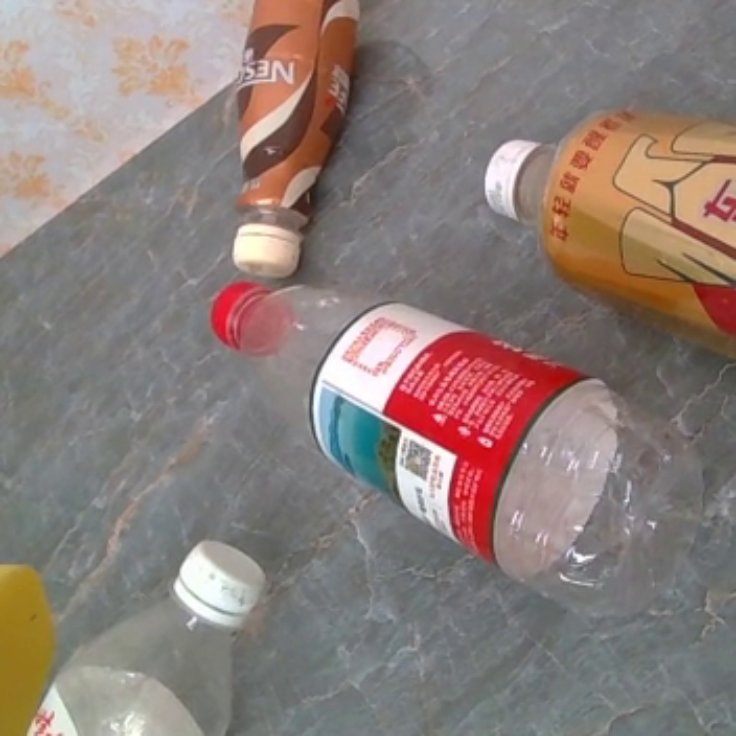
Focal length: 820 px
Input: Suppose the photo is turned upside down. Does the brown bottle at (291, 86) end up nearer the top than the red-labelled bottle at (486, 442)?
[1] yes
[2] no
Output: 2
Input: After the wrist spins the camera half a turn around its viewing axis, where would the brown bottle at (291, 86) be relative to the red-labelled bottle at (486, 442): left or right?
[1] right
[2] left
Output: 1
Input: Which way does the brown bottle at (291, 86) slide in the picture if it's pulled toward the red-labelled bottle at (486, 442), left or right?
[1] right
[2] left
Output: 1
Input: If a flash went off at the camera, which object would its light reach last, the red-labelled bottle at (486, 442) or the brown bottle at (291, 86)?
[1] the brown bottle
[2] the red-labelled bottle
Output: 1
